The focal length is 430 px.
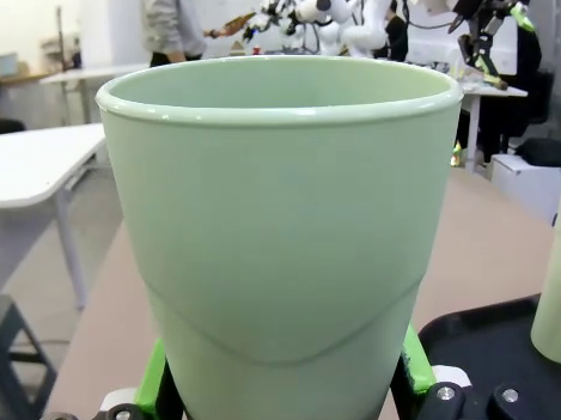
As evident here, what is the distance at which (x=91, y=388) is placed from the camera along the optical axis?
11.96 inches

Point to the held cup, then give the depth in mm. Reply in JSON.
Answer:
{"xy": [284, 232], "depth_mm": 63}

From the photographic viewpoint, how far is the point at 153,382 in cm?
10.7

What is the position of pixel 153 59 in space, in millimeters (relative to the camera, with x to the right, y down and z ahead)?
(-655, -782, 2104)

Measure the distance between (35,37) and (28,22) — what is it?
20.1 centimetres

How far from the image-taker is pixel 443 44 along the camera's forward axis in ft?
6.592

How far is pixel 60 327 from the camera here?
1663mm

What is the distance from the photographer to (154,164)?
2.49 inches

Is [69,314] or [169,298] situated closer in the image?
[169,298]

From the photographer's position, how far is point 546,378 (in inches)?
11.50

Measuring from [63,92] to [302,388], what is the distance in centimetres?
360.4

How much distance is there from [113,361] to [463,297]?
0.334m

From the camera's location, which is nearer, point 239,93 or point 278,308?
point 278,308

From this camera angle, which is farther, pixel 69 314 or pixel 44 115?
pixel 44 115

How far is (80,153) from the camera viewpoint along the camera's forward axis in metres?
0.934

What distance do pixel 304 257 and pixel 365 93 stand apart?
63 mm

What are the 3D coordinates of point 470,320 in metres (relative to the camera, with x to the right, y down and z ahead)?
(0.173, 0.100, 0.361)

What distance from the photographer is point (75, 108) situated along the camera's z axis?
327.6 centimetres
